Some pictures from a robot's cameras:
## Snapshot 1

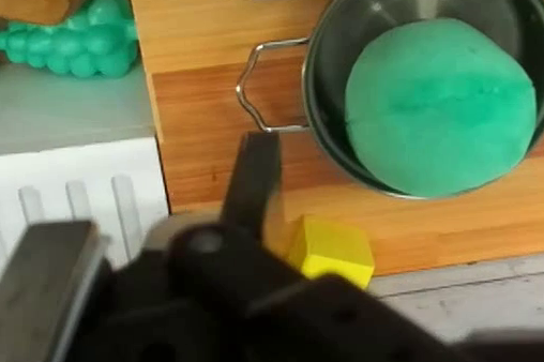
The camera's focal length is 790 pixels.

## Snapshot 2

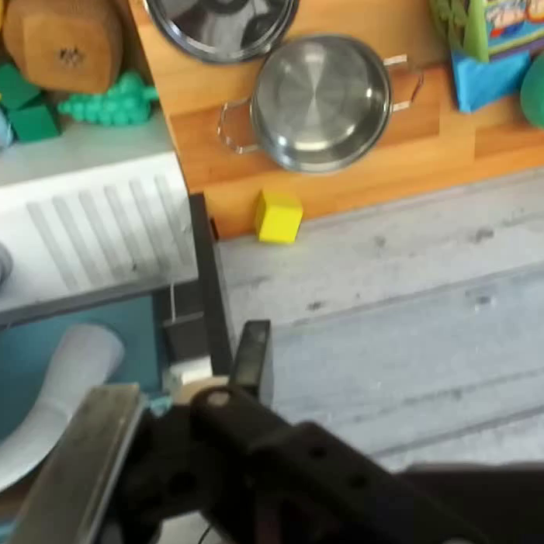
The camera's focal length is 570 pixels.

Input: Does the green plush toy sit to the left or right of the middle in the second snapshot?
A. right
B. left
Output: B
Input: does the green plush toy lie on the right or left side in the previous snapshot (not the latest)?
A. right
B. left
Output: A
